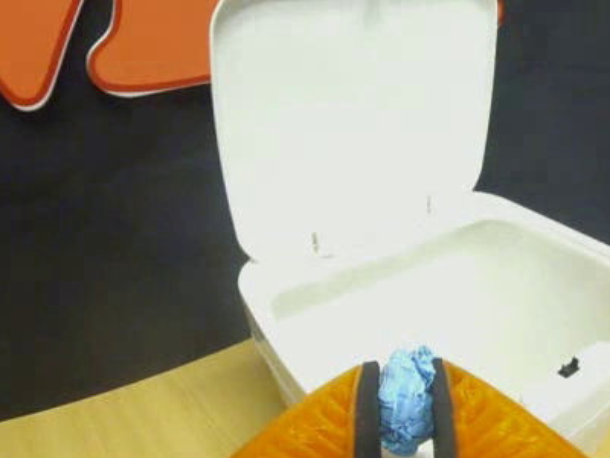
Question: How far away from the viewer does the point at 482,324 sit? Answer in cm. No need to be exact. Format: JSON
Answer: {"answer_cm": 39}

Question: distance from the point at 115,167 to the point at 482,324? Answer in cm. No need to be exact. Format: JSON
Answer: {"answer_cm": 33}

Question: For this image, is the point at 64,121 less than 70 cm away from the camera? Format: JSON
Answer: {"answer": true}

